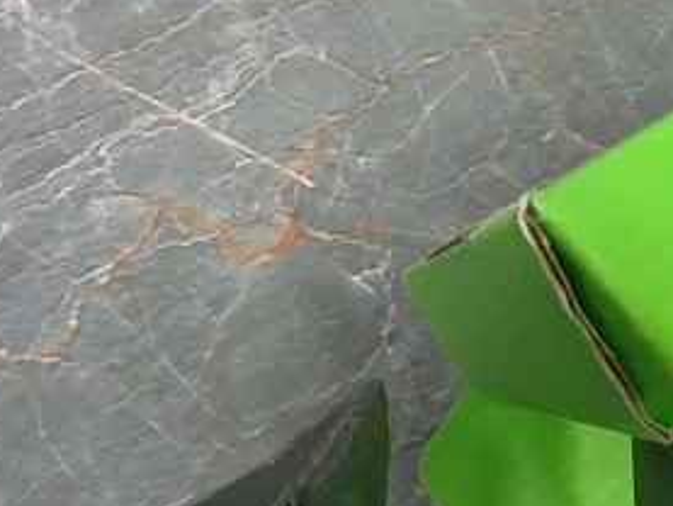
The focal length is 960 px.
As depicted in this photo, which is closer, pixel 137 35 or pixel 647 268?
pixel 647 268

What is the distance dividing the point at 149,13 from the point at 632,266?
160 millimetres

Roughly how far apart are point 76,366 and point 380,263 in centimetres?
6.2

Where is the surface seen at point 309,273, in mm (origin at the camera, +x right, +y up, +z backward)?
(-5, -4, -199)

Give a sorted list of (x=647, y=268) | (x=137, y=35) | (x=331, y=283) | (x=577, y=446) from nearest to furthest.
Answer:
(x=647, y=268)
(x=577, y=446)
(x=331, y=283)
(x=137, y=35)

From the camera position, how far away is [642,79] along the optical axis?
207mm

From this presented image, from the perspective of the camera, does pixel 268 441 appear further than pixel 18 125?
No

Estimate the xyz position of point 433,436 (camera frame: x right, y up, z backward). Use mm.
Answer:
(19, -35, -183)

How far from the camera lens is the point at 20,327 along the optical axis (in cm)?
20.1

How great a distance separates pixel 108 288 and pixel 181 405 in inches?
1.12

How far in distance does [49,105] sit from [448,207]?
0.087m

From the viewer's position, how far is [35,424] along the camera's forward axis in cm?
19.4

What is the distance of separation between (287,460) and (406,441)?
74mm

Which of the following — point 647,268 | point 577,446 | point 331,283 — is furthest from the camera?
point 331,283

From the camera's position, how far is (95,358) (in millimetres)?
197

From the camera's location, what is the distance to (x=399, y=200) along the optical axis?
0.664ft

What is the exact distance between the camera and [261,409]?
19.0 cm

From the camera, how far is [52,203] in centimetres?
20.9

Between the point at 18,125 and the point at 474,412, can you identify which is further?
the point at 18,125

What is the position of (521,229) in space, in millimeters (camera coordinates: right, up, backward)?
(19, 2, -96)

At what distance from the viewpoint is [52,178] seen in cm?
21.1

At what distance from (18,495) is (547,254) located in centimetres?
13.2

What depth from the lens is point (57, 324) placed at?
20.0 centimetres
